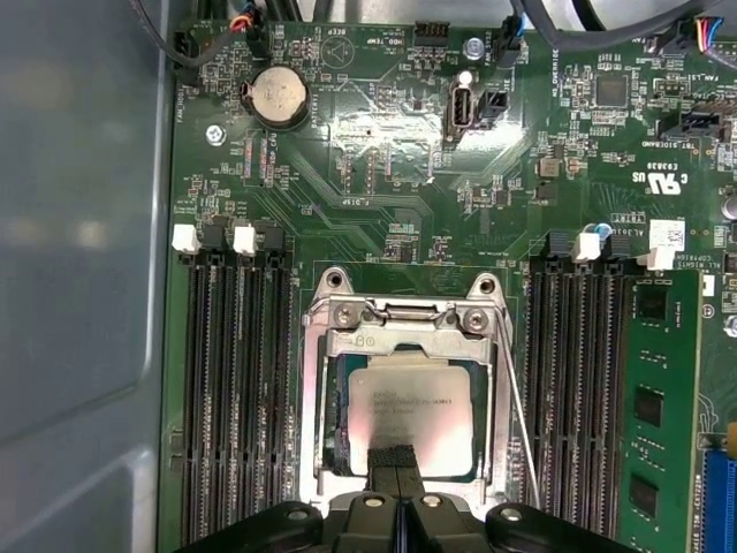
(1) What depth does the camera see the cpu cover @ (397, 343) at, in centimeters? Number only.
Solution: 16.1
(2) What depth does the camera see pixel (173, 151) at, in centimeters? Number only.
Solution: 16.9
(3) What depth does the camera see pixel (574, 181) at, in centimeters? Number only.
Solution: 16.8
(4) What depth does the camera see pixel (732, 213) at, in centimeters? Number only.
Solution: 16.6
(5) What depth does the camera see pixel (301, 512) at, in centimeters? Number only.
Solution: 10.2
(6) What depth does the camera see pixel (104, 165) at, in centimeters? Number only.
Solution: 13.2
